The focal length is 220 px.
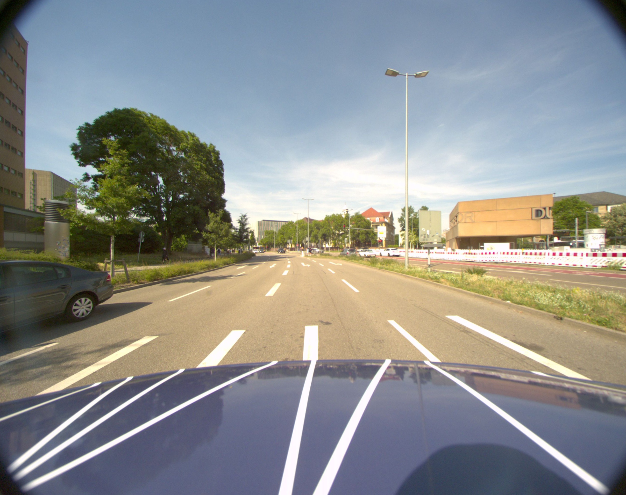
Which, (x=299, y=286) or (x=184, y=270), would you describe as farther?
(x=184, y=270)

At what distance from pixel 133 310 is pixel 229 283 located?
508 centimetres

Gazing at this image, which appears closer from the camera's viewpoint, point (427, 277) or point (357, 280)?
point (427, 277)

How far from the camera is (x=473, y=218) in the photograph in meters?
28.9

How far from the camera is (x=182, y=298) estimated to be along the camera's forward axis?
7.96 meters

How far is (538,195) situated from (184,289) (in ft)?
121

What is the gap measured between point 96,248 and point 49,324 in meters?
32.5

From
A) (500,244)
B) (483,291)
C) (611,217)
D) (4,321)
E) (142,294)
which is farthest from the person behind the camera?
(611,217)

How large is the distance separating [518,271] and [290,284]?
576 inches

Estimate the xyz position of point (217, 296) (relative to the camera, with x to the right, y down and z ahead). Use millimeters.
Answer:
(-3560, 1713, 8103)

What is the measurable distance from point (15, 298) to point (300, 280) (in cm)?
907

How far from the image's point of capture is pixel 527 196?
2639 centimetres

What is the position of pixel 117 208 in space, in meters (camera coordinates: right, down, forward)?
(-7.80, -1.63, 8.70)

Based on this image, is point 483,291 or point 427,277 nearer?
point 483,291

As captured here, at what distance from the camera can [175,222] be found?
26.1 m

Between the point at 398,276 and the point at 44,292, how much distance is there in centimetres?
1190

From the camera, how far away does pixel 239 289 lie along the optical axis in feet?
31.4

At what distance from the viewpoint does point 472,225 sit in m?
28.9

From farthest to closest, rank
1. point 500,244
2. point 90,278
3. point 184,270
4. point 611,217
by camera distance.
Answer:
point 611,217, point 500,244, point 184,270, point 90,278

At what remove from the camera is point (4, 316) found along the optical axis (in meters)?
3.78

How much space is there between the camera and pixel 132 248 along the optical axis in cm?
3445

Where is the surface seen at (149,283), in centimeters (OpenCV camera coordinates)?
(-815, 163, 1086)

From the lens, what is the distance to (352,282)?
1031 cm
